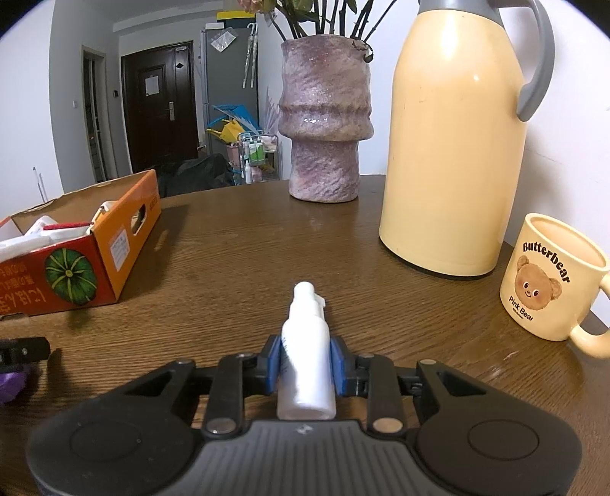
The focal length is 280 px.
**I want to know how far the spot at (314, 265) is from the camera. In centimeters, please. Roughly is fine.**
Approx. 27cm

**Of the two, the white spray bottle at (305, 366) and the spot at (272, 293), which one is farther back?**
The spot at (272, 293)

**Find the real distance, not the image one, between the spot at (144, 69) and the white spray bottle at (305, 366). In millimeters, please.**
Approx. 4974mm

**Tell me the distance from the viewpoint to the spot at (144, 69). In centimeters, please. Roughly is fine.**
Approx. 298cm

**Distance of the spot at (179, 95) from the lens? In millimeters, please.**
Approx. 3451mm

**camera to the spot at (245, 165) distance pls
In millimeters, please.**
Approx. 1781mm

